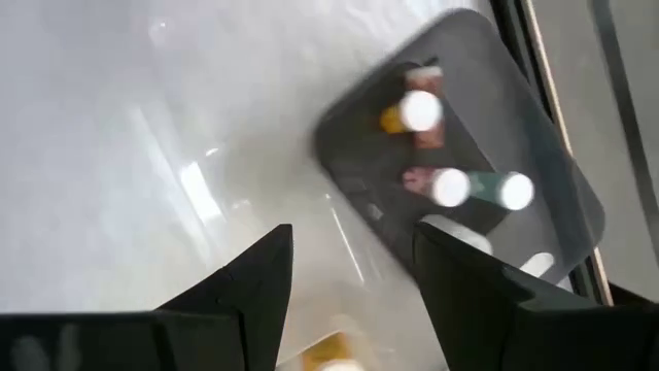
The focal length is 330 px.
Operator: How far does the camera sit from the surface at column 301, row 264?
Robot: Approx. 28 centimeters.
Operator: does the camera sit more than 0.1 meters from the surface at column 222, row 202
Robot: Yep.
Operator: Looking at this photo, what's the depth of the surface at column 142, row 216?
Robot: Approx. 26 centimeters.
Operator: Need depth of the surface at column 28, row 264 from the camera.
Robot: Approx. 25 centimeters.
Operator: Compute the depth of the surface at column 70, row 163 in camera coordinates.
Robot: Approx. 25 centimeters.
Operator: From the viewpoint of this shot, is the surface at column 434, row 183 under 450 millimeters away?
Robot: Yep.
